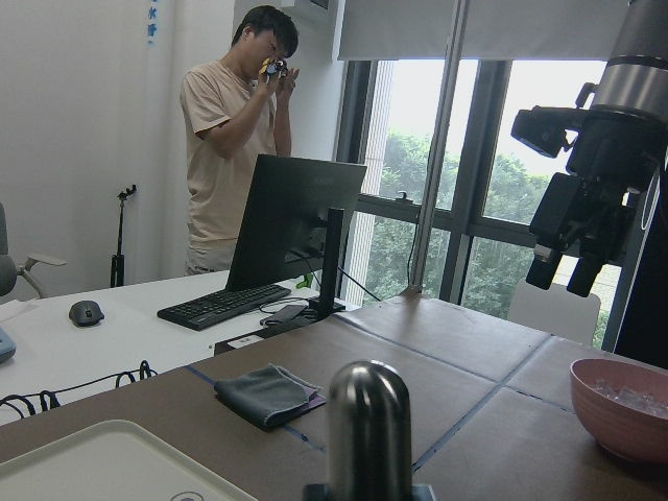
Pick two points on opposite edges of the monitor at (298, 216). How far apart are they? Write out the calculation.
True size ≈ 31.3 cm
Edges: (283, 279), (312, 160)
Apparent size = √((312 - 283)² + (279 - 160)²) = 122 px
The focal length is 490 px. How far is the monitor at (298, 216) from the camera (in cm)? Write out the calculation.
Depth = focal length × true size / apparent size = 490 × 31.3 / 122 = 125.7 cm
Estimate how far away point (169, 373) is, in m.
0.772
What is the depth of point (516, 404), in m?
0.822
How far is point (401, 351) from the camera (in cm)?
98.8
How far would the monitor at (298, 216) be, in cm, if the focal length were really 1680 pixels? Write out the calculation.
Depth = focal length × true size / apparent size = 1680 × 31.3 / 122 = 431.0 cm
